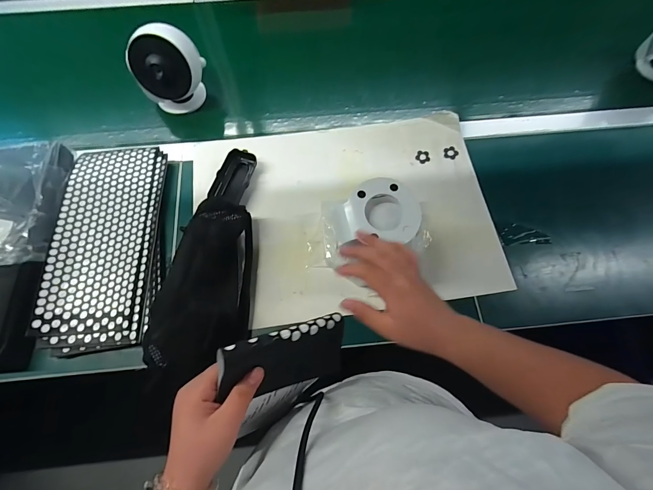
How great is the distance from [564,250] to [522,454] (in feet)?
1.476

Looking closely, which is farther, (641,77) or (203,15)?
(203,15)

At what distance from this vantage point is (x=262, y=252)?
20.54 inches

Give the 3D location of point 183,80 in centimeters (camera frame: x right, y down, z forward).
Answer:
(-25.5, -29.2, 57.5)

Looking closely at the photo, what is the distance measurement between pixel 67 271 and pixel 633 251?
2.984 feet

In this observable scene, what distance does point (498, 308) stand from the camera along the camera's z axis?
21.11 inches

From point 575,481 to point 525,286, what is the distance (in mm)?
377

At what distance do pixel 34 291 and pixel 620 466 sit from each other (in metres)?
0.671

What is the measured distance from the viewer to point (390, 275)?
315 mm

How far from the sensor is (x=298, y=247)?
0.524 meters

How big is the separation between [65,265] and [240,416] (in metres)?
0.393

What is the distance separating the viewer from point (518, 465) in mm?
196

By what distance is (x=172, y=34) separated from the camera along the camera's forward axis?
54.1cm

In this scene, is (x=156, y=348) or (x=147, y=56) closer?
(x=156, y=348)

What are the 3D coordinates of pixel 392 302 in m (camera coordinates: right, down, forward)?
(0.063, 0.054, 0.309)

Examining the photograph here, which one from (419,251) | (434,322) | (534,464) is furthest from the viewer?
(419,251)

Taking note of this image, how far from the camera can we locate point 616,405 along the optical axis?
26.0 centimetres

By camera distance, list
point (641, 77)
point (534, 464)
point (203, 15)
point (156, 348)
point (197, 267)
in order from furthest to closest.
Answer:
point (203, 15) → point (641, 77) → point (197, 267) → point (156, 348) → point (534, 464)

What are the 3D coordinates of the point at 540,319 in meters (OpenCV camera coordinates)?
(0.328, 0.113, 0.496)

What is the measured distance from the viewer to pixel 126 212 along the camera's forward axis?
53.2cm

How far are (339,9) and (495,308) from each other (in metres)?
0.800

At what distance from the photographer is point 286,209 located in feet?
1.857

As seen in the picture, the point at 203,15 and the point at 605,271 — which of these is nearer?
the point at 605,271
